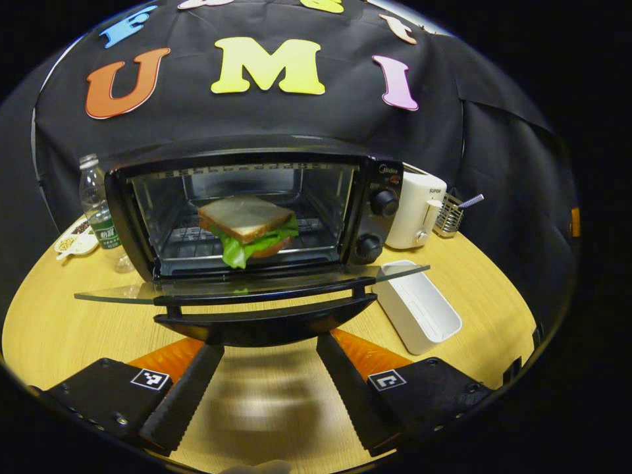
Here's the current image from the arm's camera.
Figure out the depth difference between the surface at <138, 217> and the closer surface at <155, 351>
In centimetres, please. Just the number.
9
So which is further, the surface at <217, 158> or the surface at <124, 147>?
surface at <124, 147>
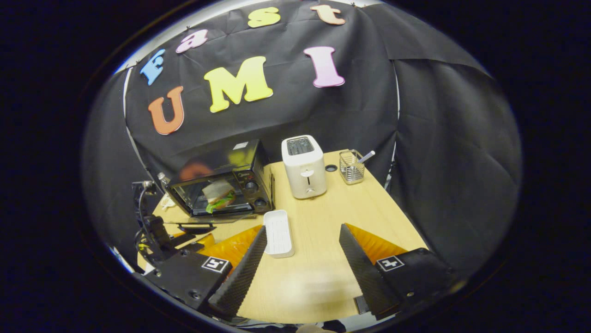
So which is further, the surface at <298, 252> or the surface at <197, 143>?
surface at <197, 143>
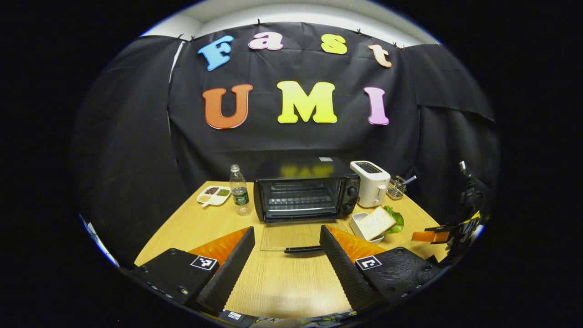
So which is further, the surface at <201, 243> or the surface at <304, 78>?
surface at <304, 78>
